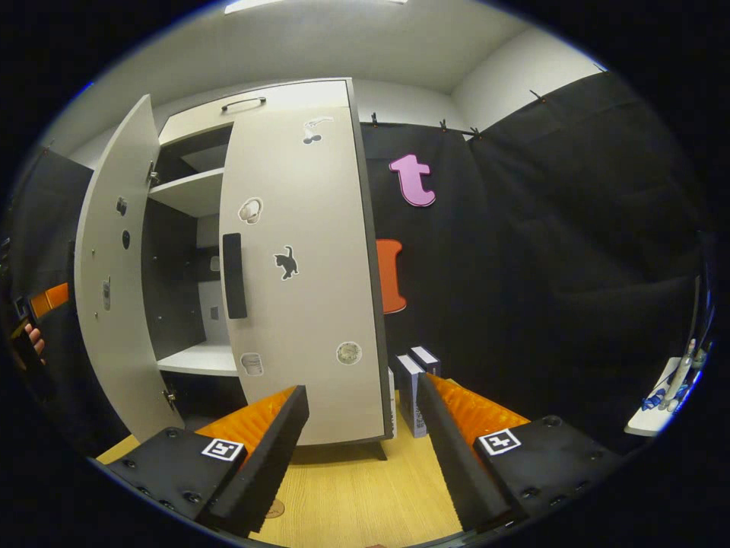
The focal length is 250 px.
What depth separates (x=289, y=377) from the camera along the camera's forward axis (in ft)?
1.19

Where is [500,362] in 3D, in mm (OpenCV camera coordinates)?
(692, 500, 1016)

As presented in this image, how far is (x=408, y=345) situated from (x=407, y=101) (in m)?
2.00

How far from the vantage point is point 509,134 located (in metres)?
0.82

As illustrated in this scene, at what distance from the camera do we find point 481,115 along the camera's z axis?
52.46 inches

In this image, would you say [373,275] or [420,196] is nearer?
[373,275]

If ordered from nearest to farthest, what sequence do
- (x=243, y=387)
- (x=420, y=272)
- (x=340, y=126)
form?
(x=243, y=387), (x=340, y=126), (x=420, y=272)

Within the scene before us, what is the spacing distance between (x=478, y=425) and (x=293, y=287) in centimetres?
34.1

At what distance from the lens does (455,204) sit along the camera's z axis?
102.6 cm

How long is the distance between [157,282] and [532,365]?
141.8cm

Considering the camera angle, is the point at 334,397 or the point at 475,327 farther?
the point at 475,327

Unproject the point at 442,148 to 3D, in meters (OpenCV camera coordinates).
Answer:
(0.403, -0.728, 1.042)

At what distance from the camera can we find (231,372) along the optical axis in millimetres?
418

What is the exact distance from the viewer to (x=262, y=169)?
14.85 inches

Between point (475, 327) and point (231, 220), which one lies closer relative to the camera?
point (231, 220)

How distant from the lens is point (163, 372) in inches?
16.28

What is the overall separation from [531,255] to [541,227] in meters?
0.14

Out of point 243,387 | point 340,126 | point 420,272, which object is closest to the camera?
point 243,387

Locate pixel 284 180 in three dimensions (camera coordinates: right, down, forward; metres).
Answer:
(-0.141, -0.189, 0.382)

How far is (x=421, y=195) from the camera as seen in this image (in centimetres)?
100.6

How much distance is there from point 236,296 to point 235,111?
1.784 ft

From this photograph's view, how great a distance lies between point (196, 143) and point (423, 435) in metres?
1.08

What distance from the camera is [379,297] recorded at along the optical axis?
39.6 cm
